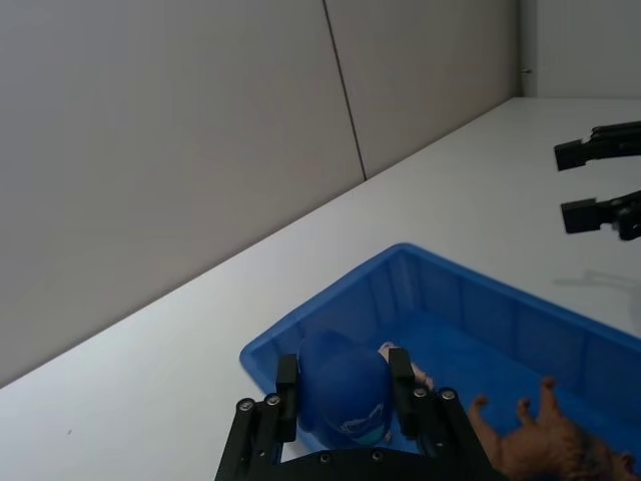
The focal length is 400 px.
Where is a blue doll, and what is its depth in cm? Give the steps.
Position in the image: (346, 392)
Edges: (301, 389), (390, 388)
Size in the image = sqrt((390 - 301)^2 + (389 - 388)^2) = 89 px
Physical size: about 3.6 cm
Depth = focal length * physical size / size in the image = 400 * 3.6 / 89 = 16.2 cm
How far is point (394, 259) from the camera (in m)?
0.351
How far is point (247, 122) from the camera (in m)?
0.533
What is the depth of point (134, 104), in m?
0.448
